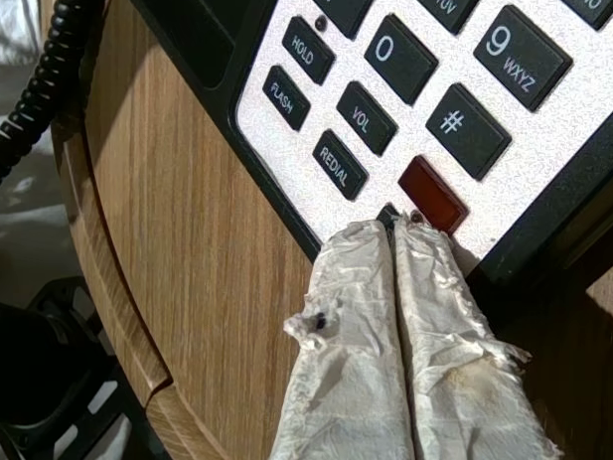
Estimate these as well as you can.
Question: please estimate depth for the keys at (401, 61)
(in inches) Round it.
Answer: about 5 inches

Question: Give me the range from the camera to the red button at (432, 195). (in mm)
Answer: about 129 millimeters

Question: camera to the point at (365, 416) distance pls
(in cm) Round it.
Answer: about 8 centimeters

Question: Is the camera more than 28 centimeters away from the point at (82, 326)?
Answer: yes

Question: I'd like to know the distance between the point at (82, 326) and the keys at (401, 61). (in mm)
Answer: about 451 millimeters

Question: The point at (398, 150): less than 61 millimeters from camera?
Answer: no

